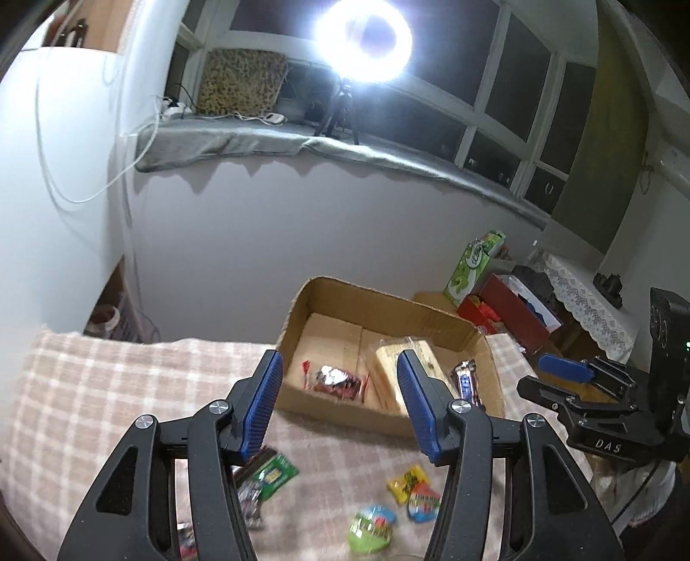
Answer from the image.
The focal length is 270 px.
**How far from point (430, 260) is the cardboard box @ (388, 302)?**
approx 59.0 cm

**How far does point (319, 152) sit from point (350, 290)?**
It's about 38.3 cm.

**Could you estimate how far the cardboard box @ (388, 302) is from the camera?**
35.7 cm or so.

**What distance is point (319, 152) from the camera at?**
The depth is 56.0 cm.

